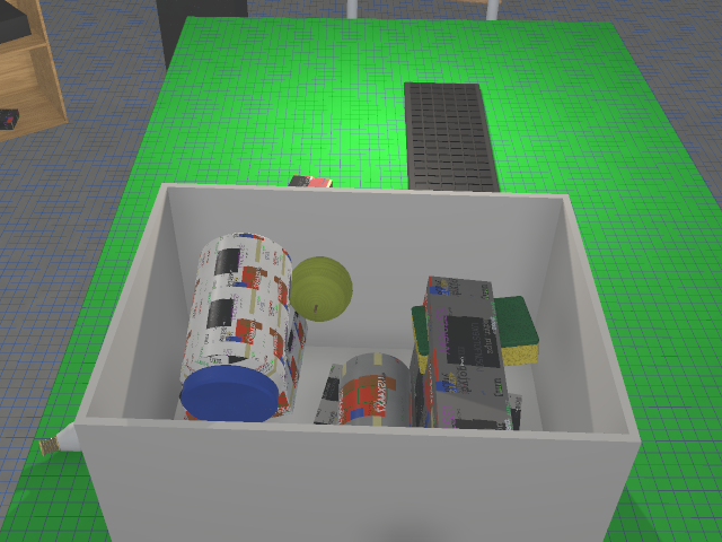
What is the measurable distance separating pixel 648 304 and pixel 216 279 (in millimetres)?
587

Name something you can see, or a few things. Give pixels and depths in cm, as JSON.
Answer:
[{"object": "bulb", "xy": [61, 442], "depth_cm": 80.5}, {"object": "jar", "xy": [237, 330], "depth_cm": 62.7}]

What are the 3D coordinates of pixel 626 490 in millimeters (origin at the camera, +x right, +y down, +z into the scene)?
(261, 215, 801)

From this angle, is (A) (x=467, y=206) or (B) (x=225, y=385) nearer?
(B) (x=225, y=385)

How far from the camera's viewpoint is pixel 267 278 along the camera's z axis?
2.193ft

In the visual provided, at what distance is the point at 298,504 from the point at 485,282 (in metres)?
0.292

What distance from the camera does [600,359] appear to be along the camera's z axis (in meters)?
0.653

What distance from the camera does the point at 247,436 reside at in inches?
22.77

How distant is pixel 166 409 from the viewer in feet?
2.689

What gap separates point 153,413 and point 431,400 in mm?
267

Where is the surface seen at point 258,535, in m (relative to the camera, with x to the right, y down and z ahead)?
(-0.083, 0.215, 0.662)

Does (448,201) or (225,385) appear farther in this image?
(448,201)

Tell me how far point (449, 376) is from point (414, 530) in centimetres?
13.0

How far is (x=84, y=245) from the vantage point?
2250 millimetres

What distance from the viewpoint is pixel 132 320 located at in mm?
690

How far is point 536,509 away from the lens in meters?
0.629

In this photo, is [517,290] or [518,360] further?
[517,290]

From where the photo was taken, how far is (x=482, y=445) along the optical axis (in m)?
0.579
